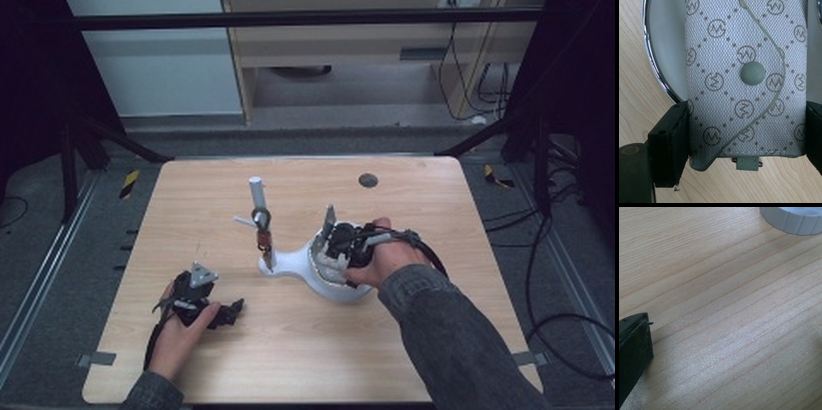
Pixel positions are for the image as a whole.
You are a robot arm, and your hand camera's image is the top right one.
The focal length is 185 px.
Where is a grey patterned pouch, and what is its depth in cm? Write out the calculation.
Pixel: (747, 79)
Edge pixels: (689, 85), (805, 85)
Size in pixels = 805 - 689 = 116 px
Actual size: about 5.2 cm
Distance = focal length * actual size / size in pixels = 185 * 5.2 / 116 = 8.3 cm
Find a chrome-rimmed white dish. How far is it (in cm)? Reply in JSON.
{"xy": [659, 63], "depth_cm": 11.3}
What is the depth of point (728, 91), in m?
0.080
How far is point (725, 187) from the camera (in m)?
0.231
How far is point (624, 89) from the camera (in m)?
0.169
